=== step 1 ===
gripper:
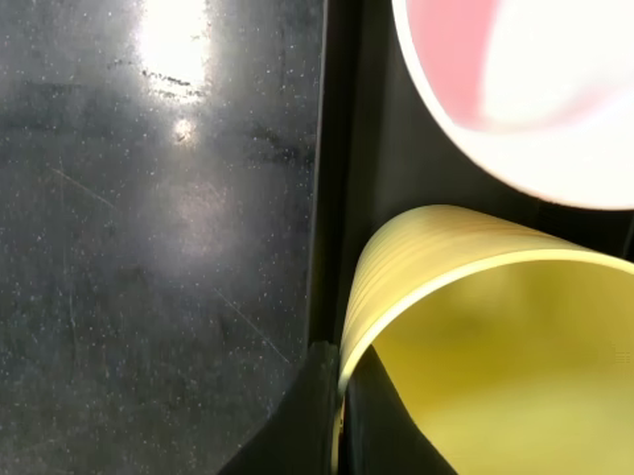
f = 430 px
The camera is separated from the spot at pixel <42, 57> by 15.0 centimetres.
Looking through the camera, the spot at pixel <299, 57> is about 14.6 centimetres away.
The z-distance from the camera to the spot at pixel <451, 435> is 12.4 centimetres.
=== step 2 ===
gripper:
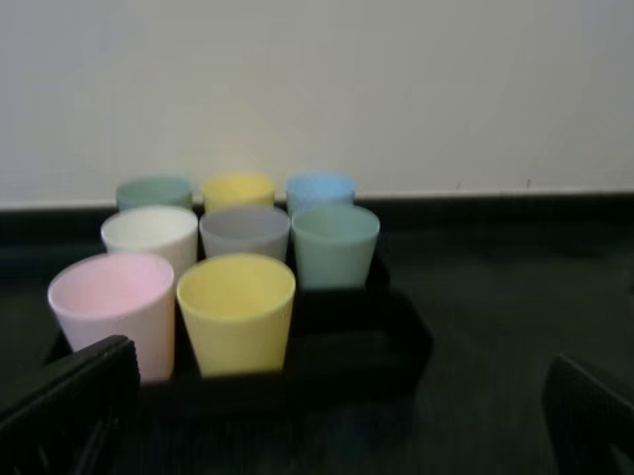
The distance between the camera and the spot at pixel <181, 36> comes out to 42.0 centimetres.
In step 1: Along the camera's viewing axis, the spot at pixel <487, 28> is 14.2 centimetres out.
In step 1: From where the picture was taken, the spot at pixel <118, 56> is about 14.9 centimetres away.
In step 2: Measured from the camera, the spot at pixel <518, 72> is 49.0 centimetres away.
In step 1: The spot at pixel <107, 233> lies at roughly 16.8 centimetres from the camera.
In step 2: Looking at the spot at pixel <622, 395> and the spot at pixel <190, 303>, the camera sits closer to the spot at pixel <622, 395>.
